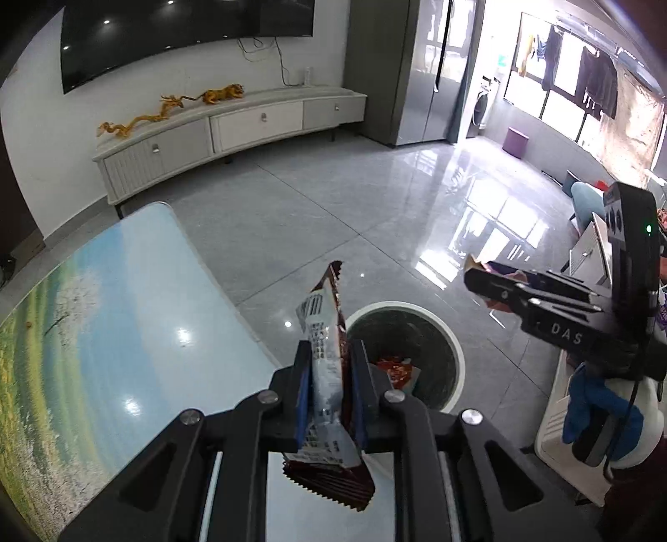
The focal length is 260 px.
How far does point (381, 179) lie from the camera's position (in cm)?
137.4

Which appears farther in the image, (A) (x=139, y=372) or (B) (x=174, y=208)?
(B) (x=174, y=208)

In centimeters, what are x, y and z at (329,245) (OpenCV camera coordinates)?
(-0.3, -13.6, 96.9)

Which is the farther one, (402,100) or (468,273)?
(402,100)

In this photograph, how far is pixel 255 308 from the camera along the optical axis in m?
0.76

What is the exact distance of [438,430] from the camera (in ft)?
0.21

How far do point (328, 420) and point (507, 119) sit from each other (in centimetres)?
409.9

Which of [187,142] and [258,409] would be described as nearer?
[258,409]

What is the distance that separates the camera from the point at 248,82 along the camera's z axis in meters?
1.21

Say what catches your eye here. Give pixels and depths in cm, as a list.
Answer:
- table (125, 313): 20.6 cm
- floor (334, 209): 112.9 cm
- white trash bin (452, 355): 43.4 cm
- dark brown snack wrapper (329, 375): 9.3 cm

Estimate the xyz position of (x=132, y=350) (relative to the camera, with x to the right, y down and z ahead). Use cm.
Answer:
(-18.7, 6.6, 18.3)

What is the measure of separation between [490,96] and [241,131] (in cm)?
312.9

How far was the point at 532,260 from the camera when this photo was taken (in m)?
1.08

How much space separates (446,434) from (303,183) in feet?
4.37

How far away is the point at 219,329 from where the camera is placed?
0.21m

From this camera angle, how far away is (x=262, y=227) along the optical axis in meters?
1.01

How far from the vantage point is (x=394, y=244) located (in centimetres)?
101.0

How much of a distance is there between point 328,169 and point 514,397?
1.43 m
